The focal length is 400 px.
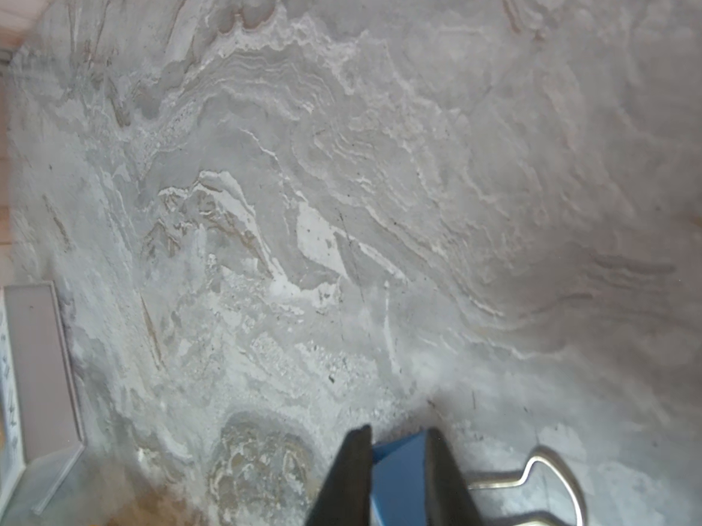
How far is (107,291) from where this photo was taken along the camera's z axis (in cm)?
36.3

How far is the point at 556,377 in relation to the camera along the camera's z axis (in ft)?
0.358

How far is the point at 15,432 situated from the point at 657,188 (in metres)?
0.547

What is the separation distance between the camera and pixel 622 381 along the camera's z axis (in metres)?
0.097

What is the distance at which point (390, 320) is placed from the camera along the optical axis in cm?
15.0

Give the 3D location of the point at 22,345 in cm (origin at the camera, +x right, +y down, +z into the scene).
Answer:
(-31.7, 7.2, 44.5)

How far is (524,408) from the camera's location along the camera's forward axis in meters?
0.117

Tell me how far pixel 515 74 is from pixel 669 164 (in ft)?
0.150

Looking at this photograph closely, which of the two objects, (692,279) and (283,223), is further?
(283,223)

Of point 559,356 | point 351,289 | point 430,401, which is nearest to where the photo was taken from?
point 559,356

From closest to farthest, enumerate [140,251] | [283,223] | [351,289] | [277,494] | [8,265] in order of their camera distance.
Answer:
[351,289] < [283,223] < [277,494] < [140,251] < [8,265]

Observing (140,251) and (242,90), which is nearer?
(242,90)

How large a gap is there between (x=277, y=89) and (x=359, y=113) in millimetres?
53

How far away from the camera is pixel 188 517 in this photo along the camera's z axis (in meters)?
0.285

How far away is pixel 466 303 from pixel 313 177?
8.4cm

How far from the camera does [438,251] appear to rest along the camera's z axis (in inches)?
5.19

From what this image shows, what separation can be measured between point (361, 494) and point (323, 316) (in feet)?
0.327

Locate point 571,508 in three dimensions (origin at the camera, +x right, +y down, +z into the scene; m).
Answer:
(0.061, 0.062, 0.110)

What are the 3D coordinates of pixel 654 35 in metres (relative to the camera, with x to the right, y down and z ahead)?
(0.071, -0.050, 0.082)

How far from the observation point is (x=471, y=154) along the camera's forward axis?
0.119 metres

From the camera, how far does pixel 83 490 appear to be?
45.2 cm

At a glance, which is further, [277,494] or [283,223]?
[277,494]

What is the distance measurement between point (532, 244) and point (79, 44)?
43.6 centimetres
